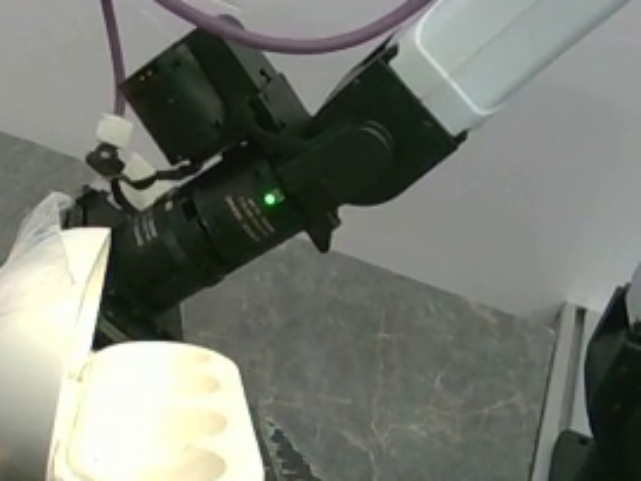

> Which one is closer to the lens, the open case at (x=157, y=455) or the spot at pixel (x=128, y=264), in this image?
The open case at (x=157, y=455) is nearer.
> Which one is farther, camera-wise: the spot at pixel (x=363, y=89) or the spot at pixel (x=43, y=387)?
The spot at pixel (x=363, y=89) is deeper.
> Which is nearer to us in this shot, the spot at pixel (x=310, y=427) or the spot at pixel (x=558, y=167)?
The closer one is the spot at pixel (x=310, y=427).
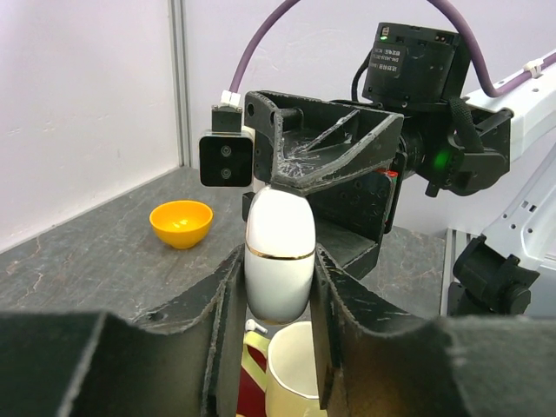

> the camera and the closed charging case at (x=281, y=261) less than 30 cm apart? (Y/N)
Y
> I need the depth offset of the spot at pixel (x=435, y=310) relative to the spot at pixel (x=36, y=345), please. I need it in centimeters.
About 51.1 cm further away.
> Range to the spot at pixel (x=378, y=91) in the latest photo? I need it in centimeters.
About 24.3 cm from the camera.
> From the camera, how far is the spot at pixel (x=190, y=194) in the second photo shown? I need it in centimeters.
Somewhere near 82.5 cm.
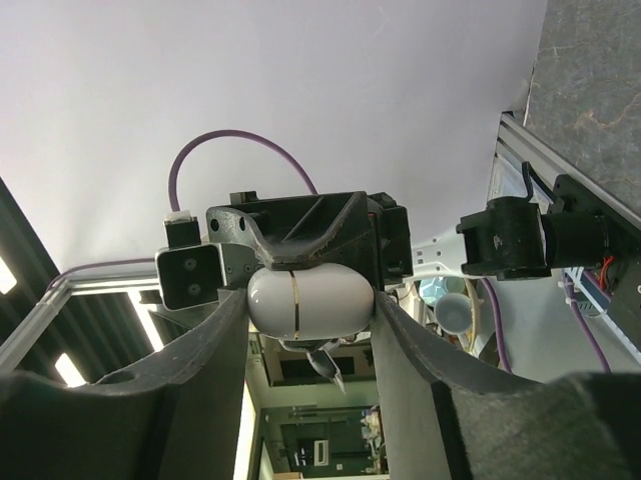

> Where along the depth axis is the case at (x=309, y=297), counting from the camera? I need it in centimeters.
Around 13.2 cm.
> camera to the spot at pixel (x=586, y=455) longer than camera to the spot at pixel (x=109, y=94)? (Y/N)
N
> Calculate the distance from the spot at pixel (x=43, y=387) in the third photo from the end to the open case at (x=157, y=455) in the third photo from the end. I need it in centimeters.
It's about 1.6 cm.
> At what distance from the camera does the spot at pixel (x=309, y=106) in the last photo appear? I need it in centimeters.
Its depth is about 65.9 cm.
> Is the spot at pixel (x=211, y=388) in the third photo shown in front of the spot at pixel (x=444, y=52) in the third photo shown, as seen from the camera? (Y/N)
Y
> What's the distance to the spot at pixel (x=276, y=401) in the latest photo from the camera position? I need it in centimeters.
Looks like 483.6 cm.
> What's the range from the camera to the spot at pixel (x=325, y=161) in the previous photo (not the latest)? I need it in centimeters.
I'd estimate 14.3 cm.
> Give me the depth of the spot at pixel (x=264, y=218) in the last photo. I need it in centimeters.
Its depth is about 22.1 cm.
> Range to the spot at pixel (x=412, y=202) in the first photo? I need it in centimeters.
It's roughly 84.0 cm from the lens.
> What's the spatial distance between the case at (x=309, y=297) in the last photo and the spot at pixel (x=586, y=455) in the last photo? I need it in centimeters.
roughly 10.0 cm
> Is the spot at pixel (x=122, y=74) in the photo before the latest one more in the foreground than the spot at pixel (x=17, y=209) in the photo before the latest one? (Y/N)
N
